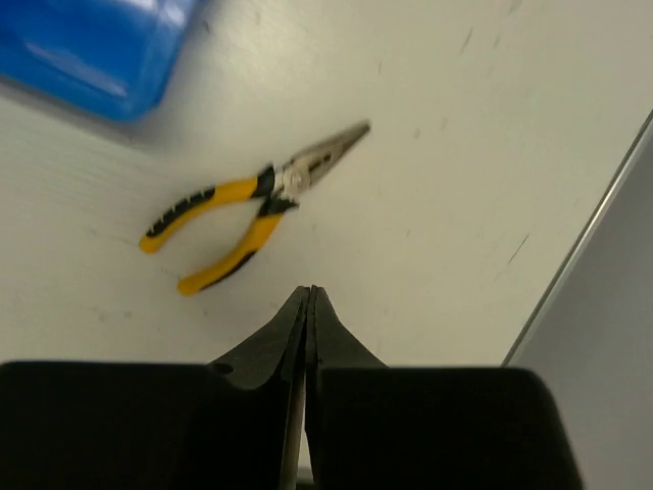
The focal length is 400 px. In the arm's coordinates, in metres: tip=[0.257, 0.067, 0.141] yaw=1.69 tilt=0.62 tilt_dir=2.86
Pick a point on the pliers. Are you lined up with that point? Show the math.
Pliers: at (280, 186)
Spot straight below the gripper: (268, 219)
Offset right in the picture: about 0.008 m
Offset up in the picture: about 0.020 m
Picture right, in the arm's axes = (cos(yaw), sin(yaw)) = (cos(1.69), sin(1.69)) = (-0.119, 0.993)
Picture up, in the arm's axes = (-sin(yaw), cos(yaw)) = (-0.993, -0.119)
Move = offset right * picture right + offset up * picture up = 0.008 * (-0.119, 0.993) + 0.020 * (-0.993, -0.119) = (-0.021, 0.006) m
New position = tip + move = (0.257, 0.067) + (-0.021, 0.006) = (0.236, 0.073) m
Length of the move = sqrt((-0.021)^2 + 0.006^2) = 0.022 m
Lined up (within 0.02 m)? 0.022 >= 0.02, so no
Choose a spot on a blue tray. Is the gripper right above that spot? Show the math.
Blue tray: at (103, 55)
Spot straight below the gripper: (268, 219)
Offset right in the picture: about -0.084 m
Offset up in the picture: about 0.094 m
Picture right, in the arm's axes = (cos(yaw), sin(yaw)) = (cos(1.69), sin(1.69)) = (-0.119, 0.993)
Picture up, in the arm's axes = (-sin(yaw), cos(yaw)) = (-0.993, -0.119)
Move = offset right * picture right + offset up * picture up = -0.084 * (-0.119, 0.993) + 0.094 * (-0.993, -0.119) = (-0.083, -0.095) m
New position = tip + move = (0.257, 0.067) + (-0.083, -0.095) = (0.174, -0.028) m
Length of the move = sqrt((-0.083)^2 + (-0.095)^2) = 0.126 m
Lined up (within 0.02 m)? 0.126 >= 0.02, so no
